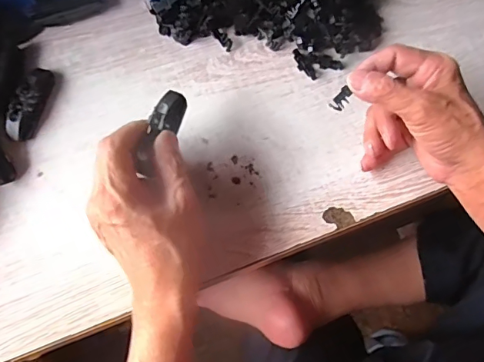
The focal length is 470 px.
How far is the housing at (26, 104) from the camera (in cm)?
42.3
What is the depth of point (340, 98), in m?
0.375
